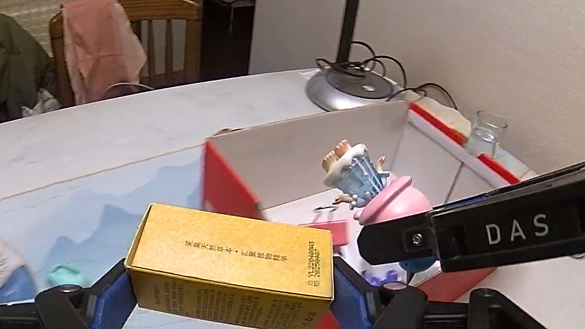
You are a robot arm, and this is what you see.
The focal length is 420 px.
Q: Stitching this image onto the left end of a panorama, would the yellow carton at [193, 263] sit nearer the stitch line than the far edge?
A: no
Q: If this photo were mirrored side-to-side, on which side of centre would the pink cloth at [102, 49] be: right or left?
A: right
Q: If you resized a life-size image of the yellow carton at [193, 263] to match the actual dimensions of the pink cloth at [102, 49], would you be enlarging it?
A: yes
